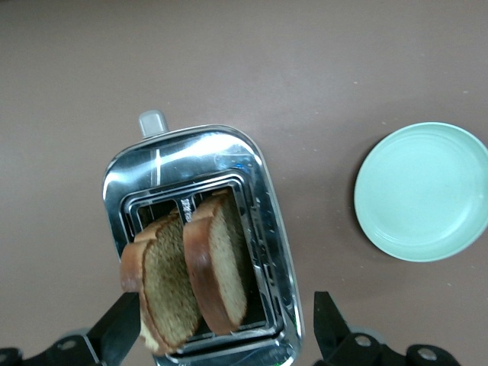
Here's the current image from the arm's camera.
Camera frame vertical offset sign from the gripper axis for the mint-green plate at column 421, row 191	up
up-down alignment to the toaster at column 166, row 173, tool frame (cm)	up: 6.5
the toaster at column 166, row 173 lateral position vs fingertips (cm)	left: 5.9
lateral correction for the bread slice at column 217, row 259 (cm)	left: 1.2
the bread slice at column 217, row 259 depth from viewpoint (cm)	23.1
